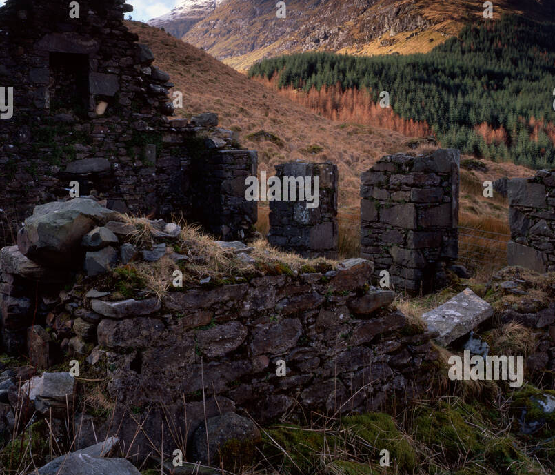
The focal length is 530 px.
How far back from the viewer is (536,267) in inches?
354

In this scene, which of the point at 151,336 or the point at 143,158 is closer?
the point at 151,336

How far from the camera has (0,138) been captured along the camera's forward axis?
1072cm

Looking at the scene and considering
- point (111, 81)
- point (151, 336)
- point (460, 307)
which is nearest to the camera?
point (151, 336)

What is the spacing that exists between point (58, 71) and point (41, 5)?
1334 millimetres

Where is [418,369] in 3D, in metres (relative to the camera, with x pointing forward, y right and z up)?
(4.84, 1.28, -1.19)

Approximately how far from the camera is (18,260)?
12.6 ft

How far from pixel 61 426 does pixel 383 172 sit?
7.78m

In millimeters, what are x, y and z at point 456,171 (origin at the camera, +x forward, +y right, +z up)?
(9287, 3136, 1165)

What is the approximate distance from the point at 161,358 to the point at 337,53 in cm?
6164

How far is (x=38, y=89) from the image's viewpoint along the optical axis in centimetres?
1110

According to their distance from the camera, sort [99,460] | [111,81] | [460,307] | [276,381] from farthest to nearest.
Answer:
[111,81], [460,307], [276,381], [99,460]

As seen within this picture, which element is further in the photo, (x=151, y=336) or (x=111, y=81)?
(x=111, y=81)

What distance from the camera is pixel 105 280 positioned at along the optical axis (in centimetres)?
343

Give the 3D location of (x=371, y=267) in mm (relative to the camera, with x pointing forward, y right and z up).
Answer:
(4597, 810, -254)

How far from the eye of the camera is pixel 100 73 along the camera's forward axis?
11619mm

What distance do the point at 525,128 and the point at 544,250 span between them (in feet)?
129

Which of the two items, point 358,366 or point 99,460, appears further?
point 358,366

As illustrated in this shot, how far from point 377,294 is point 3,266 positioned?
2.99 meters

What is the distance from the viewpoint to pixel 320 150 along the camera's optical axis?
96.3 feet

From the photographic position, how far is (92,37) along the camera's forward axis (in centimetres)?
1154

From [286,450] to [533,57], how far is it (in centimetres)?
6159

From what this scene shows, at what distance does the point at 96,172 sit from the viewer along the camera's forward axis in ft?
38.1
